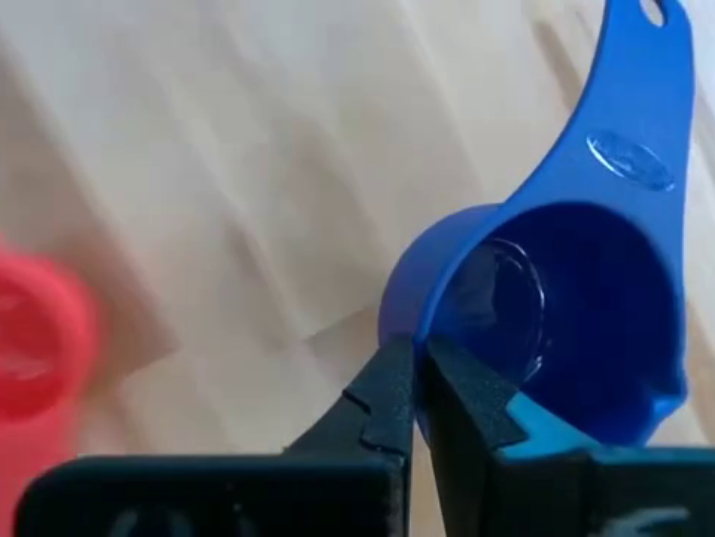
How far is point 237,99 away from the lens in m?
0.183

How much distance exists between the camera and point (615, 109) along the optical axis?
112 millimetres

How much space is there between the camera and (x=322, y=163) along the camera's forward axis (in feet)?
0.613

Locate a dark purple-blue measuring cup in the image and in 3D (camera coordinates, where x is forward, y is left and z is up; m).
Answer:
[559, 299], at (0.144, -0.061, -0.009)

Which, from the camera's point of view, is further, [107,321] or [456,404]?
[107,321]

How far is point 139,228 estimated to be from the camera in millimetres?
187

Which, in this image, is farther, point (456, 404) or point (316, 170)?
point (316, 170)

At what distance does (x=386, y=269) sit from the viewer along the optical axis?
19.2 cm

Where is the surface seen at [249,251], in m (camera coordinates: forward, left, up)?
(0.189, 0.042, 0.007)

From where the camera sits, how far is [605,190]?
11.1 cm

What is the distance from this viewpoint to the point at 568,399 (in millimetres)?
136

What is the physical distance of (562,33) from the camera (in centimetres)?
18.5

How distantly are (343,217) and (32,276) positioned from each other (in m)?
0.106

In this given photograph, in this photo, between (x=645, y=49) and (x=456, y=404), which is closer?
(x=456, y=404)

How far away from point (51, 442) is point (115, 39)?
14.5 centimetres

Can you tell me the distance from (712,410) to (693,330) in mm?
38

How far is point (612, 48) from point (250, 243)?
13.5 centimetres

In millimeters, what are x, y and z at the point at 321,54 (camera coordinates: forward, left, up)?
(183, 14, 81)
